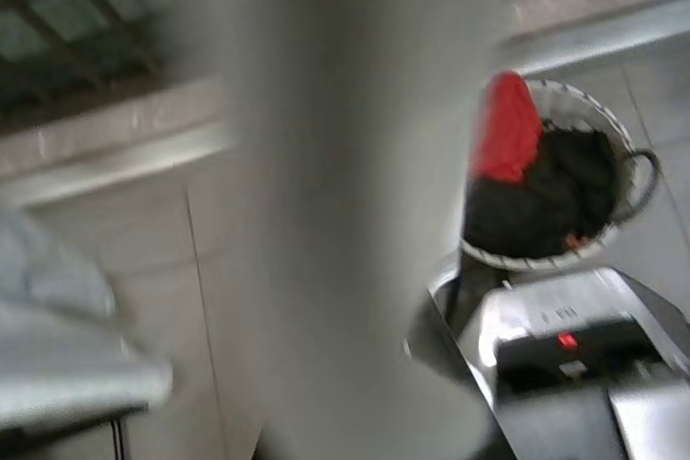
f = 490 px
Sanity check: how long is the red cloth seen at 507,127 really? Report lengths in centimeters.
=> 18.6
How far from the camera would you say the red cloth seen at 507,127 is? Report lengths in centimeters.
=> 86.9
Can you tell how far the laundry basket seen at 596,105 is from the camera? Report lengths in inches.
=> 34.2
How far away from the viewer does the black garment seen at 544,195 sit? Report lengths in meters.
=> 0.885
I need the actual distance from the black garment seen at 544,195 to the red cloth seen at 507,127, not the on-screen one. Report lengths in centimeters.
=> 14.1
